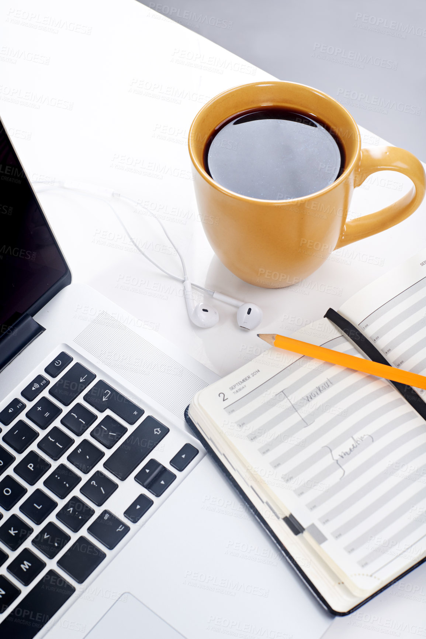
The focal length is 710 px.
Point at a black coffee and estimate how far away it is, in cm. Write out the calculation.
Pixel: (273, 154)
Opposite edges: (205, 152), (343, 157)
Size in pixels = √((343 - 205)² + (157 - 152)²) = 138 px
Real size ≈ 7.8 cm
Distance = focal length × real size / size in pixels = 710 × 7.8 / 138 = 40.1 cm
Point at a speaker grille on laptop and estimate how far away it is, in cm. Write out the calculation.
Pixel: (140, 362)
Opposite edges: (87, 326), (191, 398)
Size in pixels = √((191 - 87)² + (398 - 326)²) = 126 px
Real size ≈ 7.7 cm
Distance = focal length × real size / size in pixels = 710 × 7.7 / 126 = 43.4 cm
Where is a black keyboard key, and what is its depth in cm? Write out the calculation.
Pixel: (136, 447)
Opposite edges: (111, 472), (160, 422)
Size in pixels = √((160 - 111)² + (472 - 422)²) = 70 px
Real size ≈ 4.0 cm
Distance = focal length × real size / size in pixels = 710 × 4.0 / 70 = 40.6 cm
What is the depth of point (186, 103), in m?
0.54
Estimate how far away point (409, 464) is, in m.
0.38
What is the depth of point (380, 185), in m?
0.49
